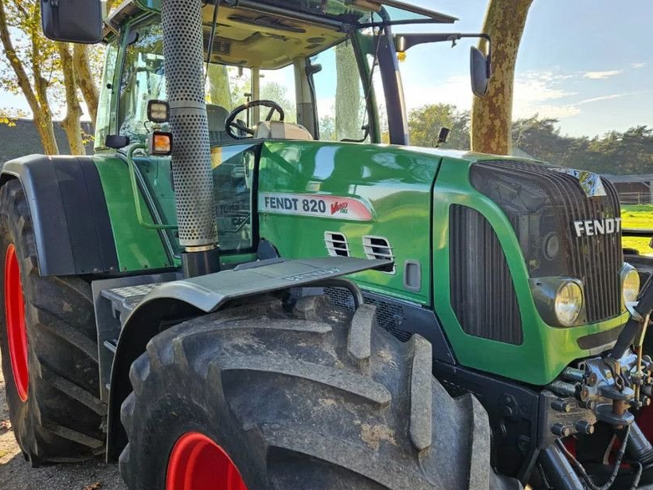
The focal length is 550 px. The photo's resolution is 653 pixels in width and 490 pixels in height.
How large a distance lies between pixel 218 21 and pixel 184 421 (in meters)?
1.89

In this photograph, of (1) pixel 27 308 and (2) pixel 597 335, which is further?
(1) pixel 27 308

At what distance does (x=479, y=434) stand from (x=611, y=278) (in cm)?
102

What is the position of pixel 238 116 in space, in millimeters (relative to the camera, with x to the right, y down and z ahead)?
(-471, -687, 2937)

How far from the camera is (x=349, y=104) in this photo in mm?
3108

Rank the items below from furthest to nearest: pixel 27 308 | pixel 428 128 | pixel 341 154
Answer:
pixel 428 128
pixel 27 308
pixel 341 154

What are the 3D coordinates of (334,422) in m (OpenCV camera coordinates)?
(0.02, 0.40, 1.23)

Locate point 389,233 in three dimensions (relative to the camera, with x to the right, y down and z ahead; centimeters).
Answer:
(23, -4, 203)

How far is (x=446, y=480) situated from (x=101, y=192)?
2396mm

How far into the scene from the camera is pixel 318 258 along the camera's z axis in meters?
1.84

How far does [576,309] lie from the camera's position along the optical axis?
1812 millimetres

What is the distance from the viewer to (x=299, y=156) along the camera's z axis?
7.73ft

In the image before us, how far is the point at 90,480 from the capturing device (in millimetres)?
3133

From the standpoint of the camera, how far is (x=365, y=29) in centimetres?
295

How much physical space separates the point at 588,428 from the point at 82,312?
237cm

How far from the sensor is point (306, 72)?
3162 millimetres

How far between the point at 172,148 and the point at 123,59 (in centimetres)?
145

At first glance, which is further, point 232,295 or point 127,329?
point 127,329

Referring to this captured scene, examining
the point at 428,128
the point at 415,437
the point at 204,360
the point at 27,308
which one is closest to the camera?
the point at 415,437

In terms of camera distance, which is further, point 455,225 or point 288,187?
point 288,187

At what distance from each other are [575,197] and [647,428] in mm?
1325

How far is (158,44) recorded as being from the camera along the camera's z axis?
116 inches

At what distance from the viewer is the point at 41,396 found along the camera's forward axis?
2.77 meters
